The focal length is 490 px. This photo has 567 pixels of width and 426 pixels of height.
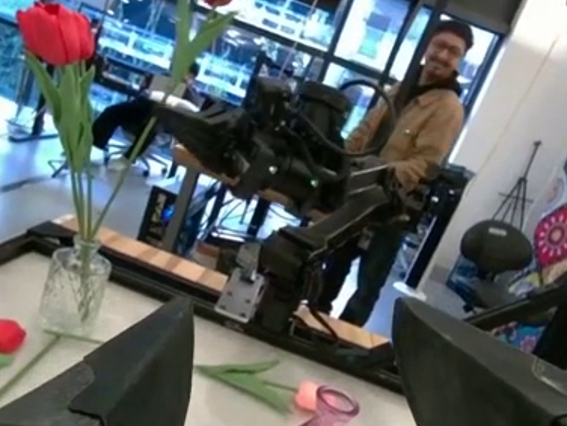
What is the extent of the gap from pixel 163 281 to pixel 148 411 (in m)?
0.661

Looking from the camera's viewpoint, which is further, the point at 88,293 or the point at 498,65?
the point at 498,65

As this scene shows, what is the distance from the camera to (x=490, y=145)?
14.892 ft

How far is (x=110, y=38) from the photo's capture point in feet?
13.622

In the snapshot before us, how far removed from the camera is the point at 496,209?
15.156ft

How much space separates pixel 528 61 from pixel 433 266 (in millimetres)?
1927

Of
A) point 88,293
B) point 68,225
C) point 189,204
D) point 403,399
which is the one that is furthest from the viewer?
point 189,204

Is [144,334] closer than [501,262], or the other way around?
[144,334]

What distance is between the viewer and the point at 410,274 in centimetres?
410.1

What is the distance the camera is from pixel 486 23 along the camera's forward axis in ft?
14.414

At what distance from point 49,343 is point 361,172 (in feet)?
1.522

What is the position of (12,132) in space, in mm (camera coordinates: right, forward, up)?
(-2405, 4197, 718)

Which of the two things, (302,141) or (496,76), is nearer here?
(302,141)

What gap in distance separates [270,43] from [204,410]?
160.97 inches

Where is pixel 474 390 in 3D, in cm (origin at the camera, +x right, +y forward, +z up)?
(2.9, 7.5, -2.7)

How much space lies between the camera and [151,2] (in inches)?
161.46

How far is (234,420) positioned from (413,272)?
3783 mm

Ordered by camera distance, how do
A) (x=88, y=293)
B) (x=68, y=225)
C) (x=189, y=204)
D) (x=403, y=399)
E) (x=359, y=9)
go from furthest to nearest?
(x=359, y=9) → (x=189, y=204) → (x=68, y=225) → (x=403, y=399) → (x=88, y=293)

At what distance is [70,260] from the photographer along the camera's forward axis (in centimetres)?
51.1

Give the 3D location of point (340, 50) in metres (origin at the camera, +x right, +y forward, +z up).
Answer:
(0.482, 4.364, 1.406)

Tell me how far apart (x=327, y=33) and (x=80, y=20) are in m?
4.136

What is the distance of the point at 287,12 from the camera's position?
4168 mm

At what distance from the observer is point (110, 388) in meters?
0.063
